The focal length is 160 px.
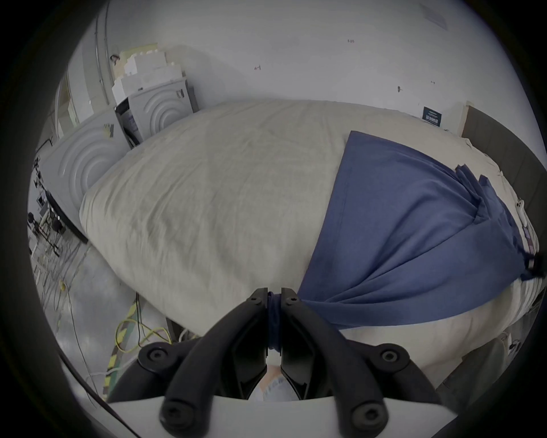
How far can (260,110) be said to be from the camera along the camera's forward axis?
1.984 feet

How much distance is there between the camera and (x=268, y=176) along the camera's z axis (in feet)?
0.80

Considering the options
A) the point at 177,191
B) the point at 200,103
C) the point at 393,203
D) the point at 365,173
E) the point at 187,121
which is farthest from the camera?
the point at 200,103

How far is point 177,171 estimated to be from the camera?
298 mm

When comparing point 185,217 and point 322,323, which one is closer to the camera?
point 322,323

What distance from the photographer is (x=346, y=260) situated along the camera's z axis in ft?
0.48

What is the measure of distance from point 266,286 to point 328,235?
8.4 centimetres

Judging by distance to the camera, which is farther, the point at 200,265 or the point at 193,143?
the point at 193,143

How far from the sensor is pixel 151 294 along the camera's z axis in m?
0.15

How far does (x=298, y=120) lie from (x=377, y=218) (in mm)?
406

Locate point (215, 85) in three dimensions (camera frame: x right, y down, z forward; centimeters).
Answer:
(-48.4, -110.3, 96.8)

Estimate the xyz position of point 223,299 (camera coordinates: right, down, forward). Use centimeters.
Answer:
(-4.6, 7.3, 13.2)

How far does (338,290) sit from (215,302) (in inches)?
4.44

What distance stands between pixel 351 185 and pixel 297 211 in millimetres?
94

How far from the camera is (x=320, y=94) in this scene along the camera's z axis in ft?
2.83

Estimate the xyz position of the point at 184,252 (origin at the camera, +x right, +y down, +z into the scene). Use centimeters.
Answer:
(-10.4, 3.9, 16.7)

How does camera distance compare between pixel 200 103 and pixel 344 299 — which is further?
pixel 200 103

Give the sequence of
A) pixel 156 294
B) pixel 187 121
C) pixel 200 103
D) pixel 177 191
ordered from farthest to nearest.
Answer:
pixel 200 103
pixel 187 121
pixel 177 191
pixel 156 294

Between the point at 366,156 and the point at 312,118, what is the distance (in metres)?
0.29

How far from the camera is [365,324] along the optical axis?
0.329ft

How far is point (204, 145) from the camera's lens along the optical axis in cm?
37.4

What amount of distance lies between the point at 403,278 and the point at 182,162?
0.44 metres

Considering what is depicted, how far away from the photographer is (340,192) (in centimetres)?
20.5
